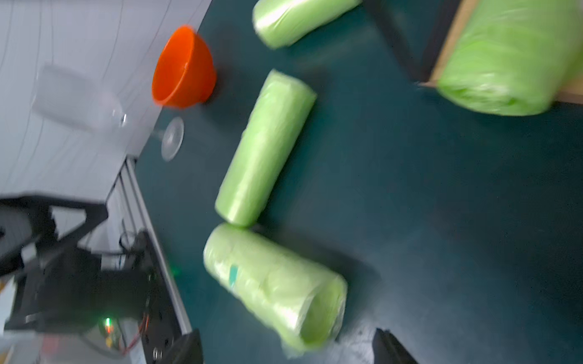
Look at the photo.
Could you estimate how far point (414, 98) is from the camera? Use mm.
Looks like 223 mm.
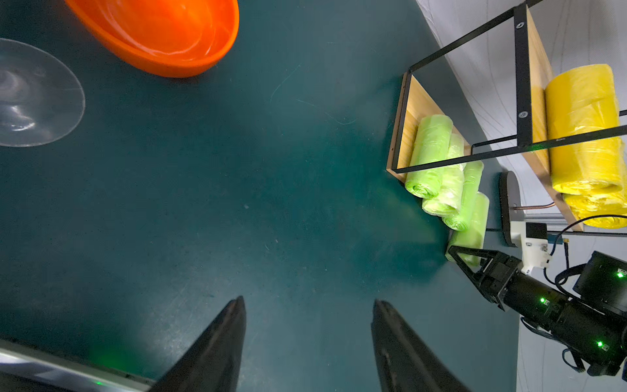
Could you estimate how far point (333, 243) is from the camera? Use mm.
Looks like 286 mm.
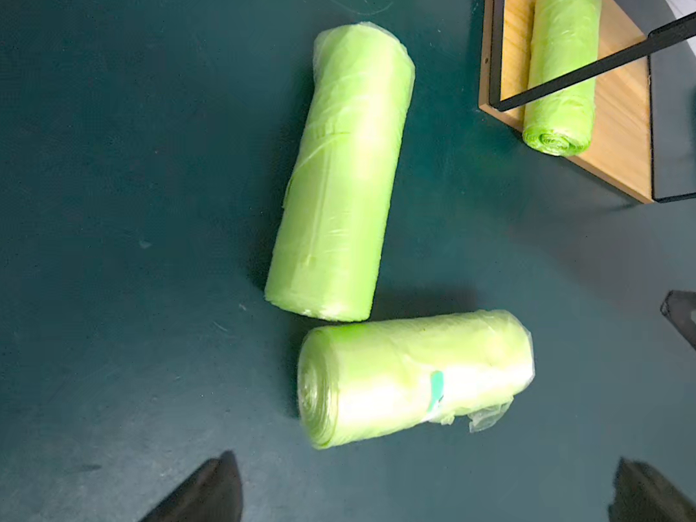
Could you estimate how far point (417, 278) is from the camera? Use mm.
Looks like 278 mm.
